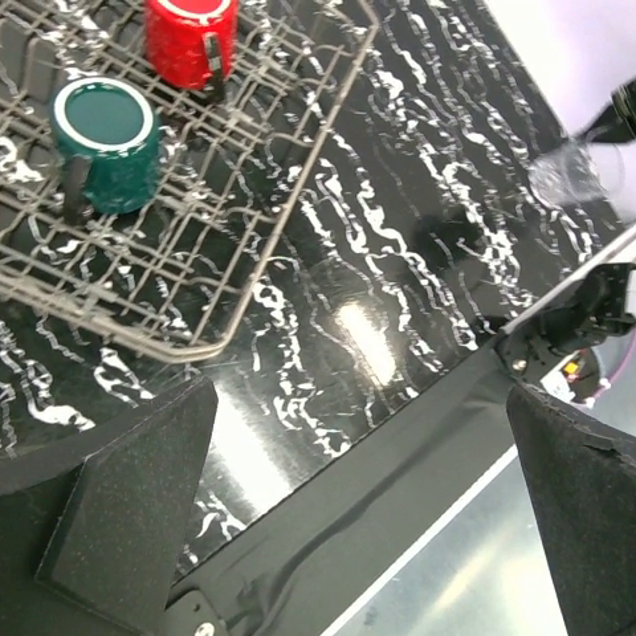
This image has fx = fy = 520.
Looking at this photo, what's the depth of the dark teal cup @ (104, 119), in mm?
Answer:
412
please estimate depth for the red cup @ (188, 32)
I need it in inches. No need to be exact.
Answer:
19
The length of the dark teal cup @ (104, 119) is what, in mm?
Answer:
114
